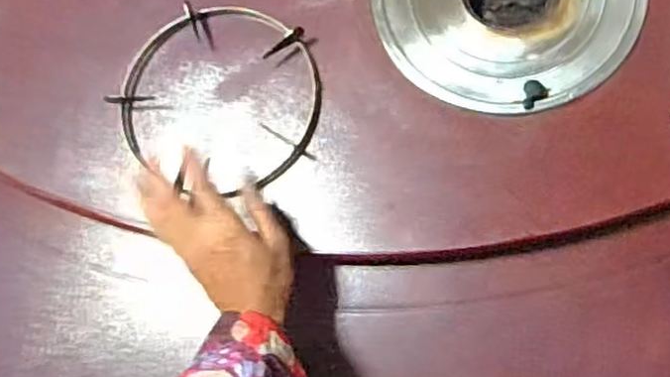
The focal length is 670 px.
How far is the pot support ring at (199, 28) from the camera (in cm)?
64.0
